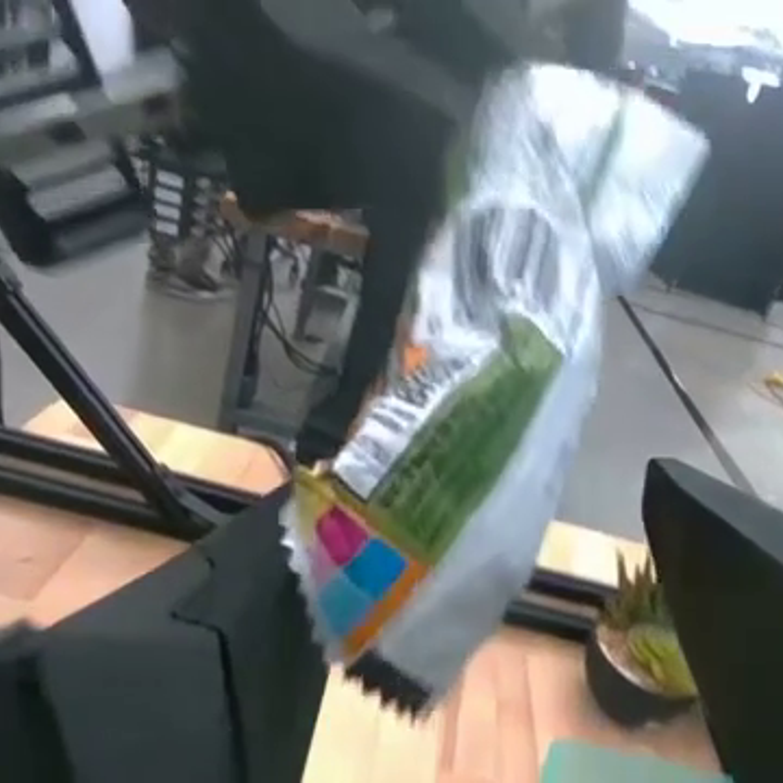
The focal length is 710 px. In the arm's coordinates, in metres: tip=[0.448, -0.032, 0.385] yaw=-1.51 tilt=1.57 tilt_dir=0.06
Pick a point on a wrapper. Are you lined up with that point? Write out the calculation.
Wrapper: at (418, 518)
Where the gripper would land if it went straight down: (501, 506)
Offset right in the image ≈ -0.016 m
Offset up in the image ≈ -0.025 m
Image right, in the arm's axes = (cos(yaw), sin(yaw)) = (cos(-1.51), sin(-1.51)) = (0.061, -0.998)
Image up, in the arm's axes = (-sin(yaw), cos(yaw)) = (0.998, 0.061)
Move = offset right × image right + offset up × image up = -0.016 × (0.061, -0.998) + (-0.025) × (0.998, 0.061) = (-0.026, 0.014) m
New position = tip + move = (0.448, -0.032) + (-0.026, 0.014) = (0.422, -0.018) m
Length of the move = √((-0.026)² + 0.014²) = 0.030 m
Lined up (within 0.02 m)? 0.030 ≥ 0.02, so no
